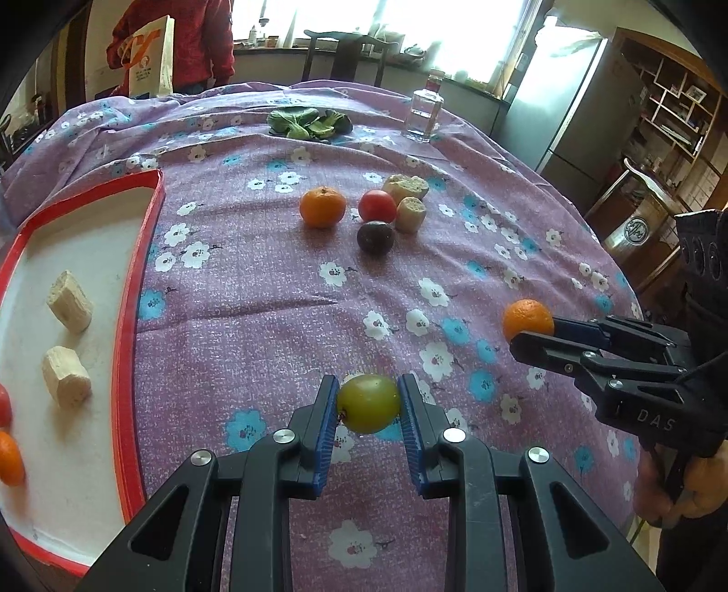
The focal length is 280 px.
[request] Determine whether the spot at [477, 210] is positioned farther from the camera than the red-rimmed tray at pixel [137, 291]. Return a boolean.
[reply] true
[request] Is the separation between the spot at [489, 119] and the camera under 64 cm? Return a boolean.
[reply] false
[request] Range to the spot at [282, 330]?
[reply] Estimated at 15.9 cm.
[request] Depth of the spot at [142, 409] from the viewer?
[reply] The depth is 10.8 cm.
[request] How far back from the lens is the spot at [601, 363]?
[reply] Somewhere near 9.8 cm.
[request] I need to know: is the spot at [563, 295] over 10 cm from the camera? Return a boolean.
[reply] true
